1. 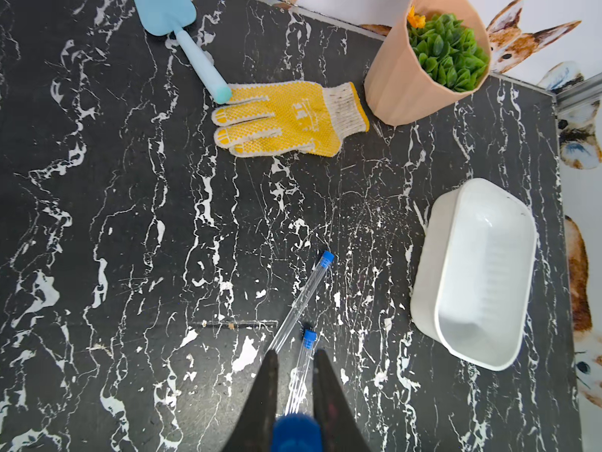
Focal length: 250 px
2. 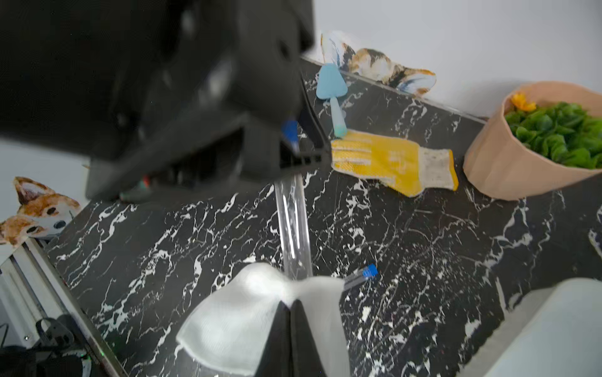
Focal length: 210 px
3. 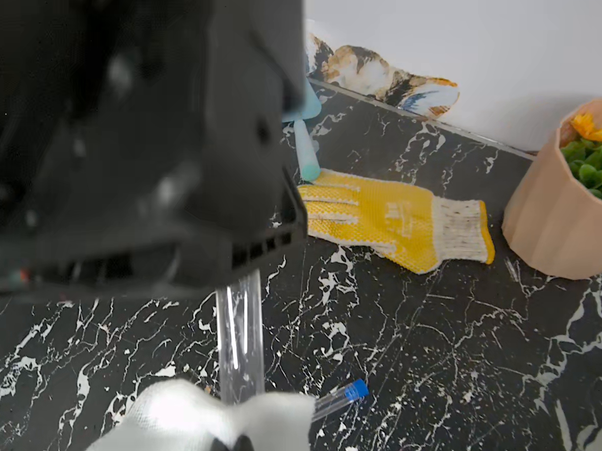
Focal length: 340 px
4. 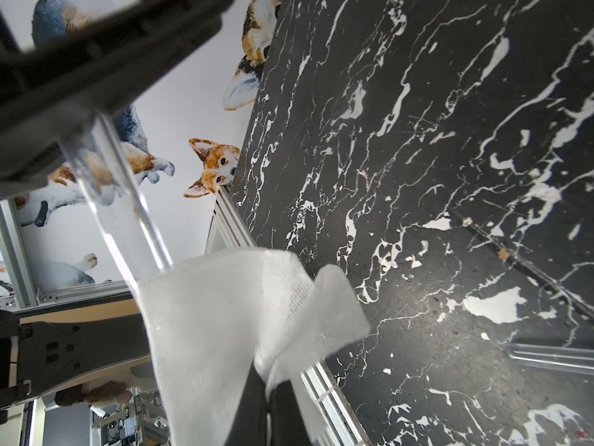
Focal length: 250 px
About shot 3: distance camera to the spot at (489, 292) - 424 mm
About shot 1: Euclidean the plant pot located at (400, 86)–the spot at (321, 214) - 191 mm
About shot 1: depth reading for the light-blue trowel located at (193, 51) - 322 mm
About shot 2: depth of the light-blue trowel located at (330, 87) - 498 mm
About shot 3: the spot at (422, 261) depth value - 427 mm
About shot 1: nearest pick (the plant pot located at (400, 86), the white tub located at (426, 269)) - The plant pot
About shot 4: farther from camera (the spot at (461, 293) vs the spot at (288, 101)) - The spot at (288, 101)
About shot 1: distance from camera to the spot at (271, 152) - 354 mm
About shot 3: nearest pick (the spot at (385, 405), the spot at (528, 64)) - The spot at (385, 405)
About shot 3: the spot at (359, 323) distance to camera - 395 mm
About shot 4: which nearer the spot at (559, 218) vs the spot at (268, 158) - The spot at (559, 218)
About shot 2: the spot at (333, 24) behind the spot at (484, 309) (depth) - 182 mm
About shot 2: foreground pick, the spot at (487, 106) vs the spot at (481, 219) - The spot at (481, 219)
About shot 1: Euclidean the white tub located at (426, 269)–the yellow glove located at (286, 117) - 297 mm
